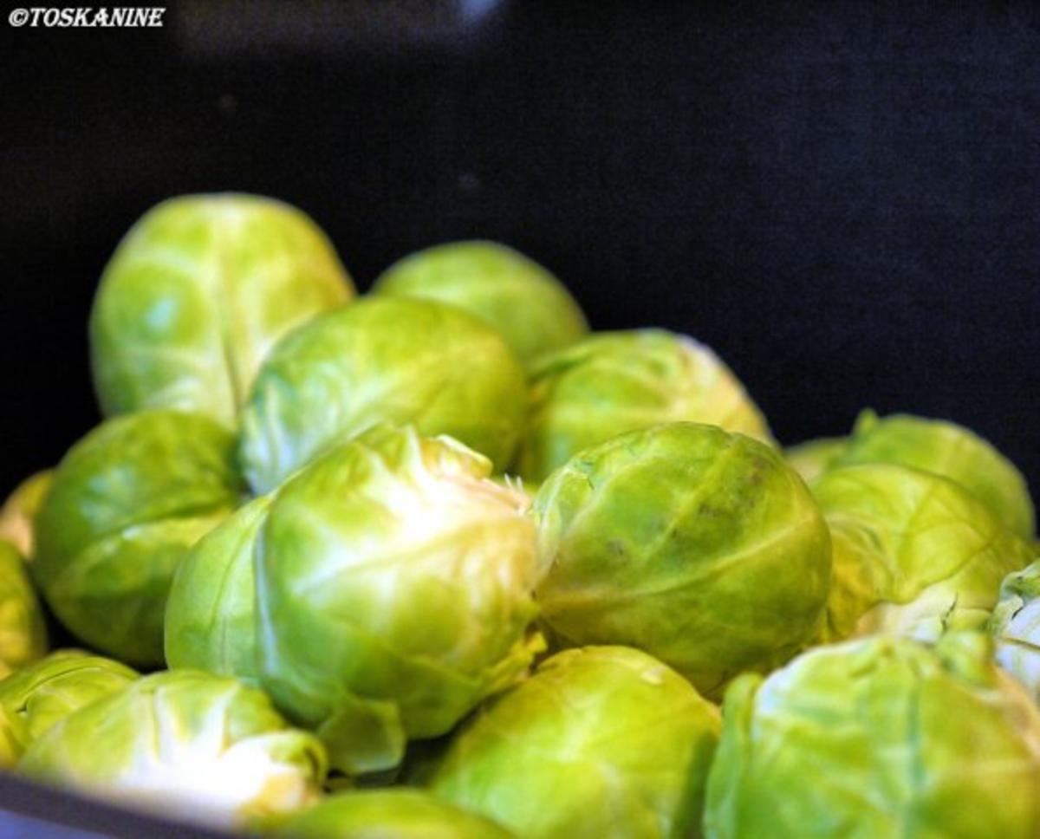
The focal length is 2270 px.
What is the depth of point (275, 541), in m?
0.228
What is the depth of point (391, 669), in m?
0.222
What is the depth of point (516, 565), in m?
0.228
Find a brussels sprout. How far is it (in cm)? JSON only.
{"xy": [393, 592], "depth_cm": 22.1}
